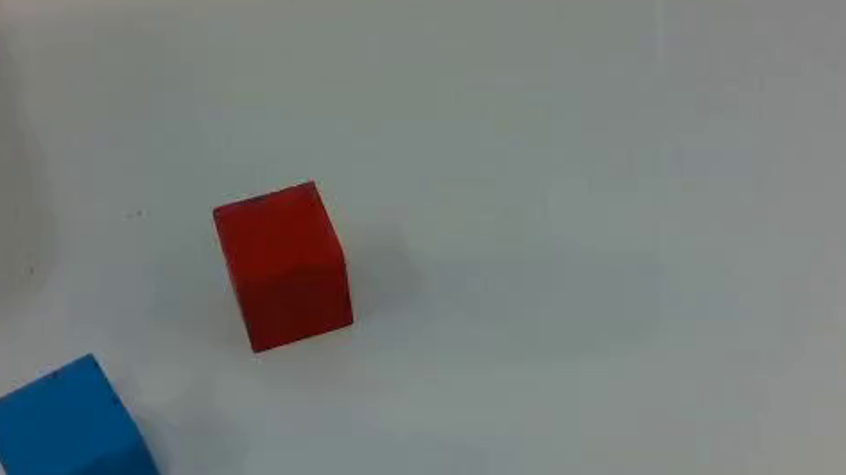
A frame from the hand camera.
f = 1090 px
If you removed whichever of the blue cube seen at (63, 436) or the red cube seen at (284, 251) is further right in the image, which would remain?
the blue cube
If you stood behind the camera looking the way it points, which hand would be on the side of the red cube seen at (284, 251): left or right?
left
